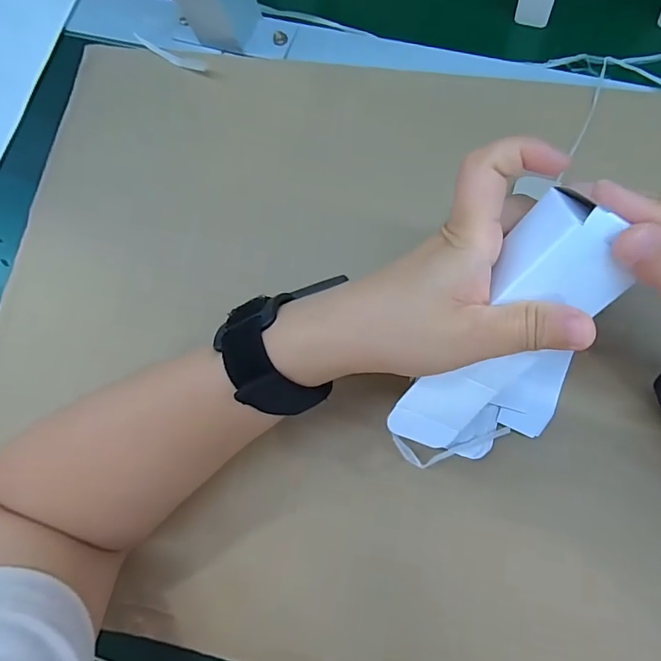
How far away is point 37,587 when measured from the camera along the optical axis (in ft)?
0.664

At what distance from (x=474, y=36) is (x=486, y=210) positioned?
0.754 metres

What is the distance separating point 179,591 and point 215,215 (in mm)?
289

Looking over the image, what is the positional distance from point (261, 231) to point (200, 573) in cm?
28.0

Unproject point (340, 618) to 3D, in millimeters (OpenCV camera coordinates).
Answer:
(9, 158, 268)

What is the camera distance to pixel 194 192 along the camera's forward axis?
41.0 centimetres

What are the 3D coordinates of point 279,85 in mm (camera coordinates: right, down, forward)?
(-40, -206, 373)

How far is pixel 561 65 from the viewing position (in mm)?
313

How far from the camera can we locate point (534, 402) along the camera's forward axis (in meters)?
0.265

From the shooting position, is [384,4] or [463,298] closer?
[463,298]

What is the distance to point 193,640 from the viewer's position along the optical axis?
0.938 feet

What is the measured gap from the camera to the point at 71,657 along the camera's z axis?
0.194 metres

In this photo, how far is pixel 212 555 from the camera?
0.967 ft

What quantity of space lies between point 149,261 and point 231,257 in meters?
0.069

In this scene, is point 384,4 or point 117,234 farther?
point 384,4

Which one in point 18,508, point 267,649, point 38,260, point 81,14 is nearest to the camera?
point 18,508

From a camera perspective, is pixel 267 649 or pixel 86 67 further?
pixel 86 67

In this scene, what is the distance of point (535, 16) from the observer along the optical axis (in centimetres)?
32.8

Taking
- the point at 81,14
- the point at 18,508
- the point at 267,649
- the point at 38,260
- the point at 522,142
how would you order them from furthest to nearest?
1. the point at 81,14
2. the point at 38,260
3. the point at 267,649
4. the point at 18,508
5. the point at 522,142

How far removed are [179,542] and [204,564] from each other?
20 mm

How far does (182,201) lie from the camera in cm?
40.9

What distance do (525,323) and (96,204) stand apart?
34.1cm

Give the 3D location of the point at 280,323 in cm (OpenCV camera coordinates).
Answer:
(-2.0, -0.4, 20.9)
